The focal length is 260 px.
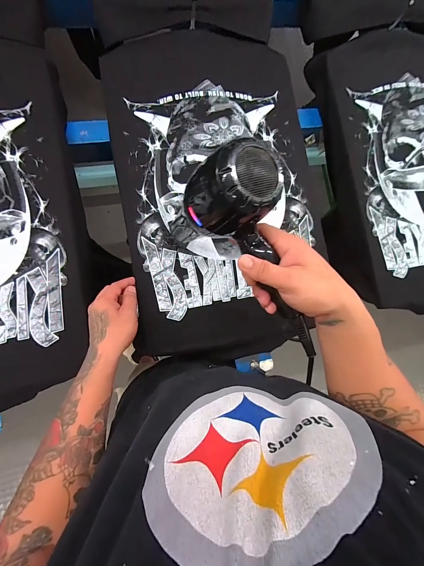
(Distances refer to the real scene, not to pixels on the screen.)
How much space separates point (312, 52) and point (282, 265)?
72.0 cm

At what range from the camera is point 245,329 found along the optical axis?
1.729ft

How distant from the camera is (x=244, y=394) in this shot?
336 mm

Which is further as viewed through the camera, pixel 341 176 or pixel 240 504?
pixel 341 176

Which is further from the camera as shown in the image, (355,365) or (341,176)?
(341,176)

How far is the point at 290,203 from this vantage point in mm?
553

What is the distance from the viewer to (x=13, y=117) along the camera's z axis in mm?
482

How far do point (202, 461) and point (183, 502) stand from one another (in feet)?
0.14

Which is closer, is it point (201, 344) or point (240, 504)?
point (240, 504)

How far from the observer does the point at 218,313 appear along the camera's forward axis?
51.3 centimetres

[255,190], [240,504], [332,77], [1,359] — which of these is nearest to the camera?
[240,504]

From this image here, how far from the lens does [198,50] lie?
57.4 cm

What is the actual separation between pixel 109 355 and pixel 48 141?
0.42 m

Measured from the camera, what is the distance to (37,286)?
46.1 cm

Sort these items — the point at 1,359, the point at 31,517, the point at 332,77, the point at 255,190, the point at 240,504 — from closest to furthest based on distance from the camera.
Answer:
the point at 240,504 < the point at 255,190 < the point at 31,517 < the point at 1,359 < the point at 332,77

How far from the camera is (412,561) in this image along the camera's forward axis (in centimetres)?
14.4

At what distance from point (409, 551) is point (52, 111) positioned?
73.5 cm

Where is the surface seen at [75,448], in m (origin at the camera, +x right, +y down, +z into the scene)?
(-0.171, 0.208, 0.321)

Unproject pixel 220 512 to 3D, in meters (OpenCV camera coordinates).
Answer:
(0.006, 0.166, 0.185)

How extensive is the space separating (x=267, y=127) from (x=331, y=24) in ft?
1.21

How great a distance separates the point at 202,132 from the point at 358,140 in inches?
14.22

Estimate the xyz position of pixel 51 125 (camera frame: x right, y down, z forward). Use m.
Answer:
(-0.309, -0.302, 0.491)

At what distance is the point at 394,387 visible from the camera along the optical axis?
12.20 inches
